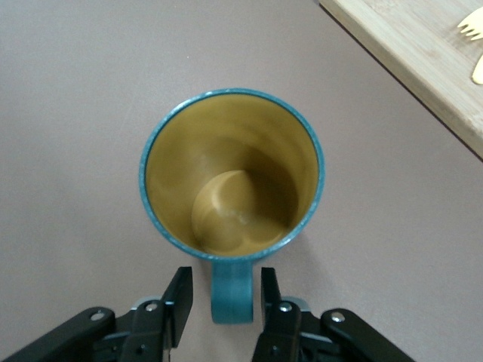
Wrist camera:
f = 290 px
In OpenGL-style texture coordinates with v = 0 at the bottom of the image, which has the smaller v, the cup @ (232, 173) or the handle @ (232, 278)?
the handle

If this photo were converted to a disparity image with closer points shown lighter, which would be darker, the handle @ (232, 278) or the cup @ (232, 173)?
the cup

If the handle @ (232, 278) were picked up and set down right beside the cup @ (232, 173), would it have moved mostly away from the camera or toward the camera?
away from the camera

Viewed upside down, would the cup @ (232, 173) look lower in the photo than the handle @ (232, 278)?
yes

